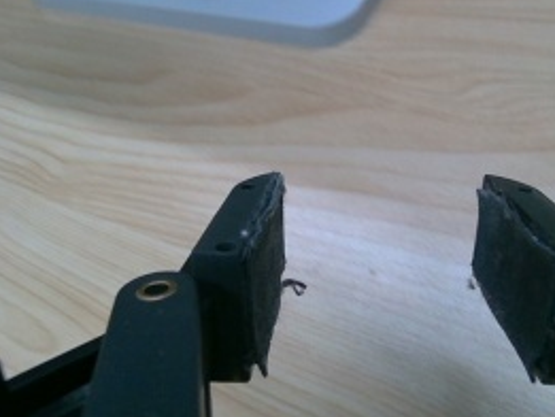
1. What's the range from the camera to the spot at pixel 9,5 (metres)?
Estimated at 0.331 meters.
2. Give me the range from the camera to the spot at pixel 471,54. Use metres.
It's roughly 0.194 meters from the lens.
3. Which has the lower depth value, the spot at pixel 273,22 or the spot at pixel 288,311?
The spot at pixel 288,311 is closer.
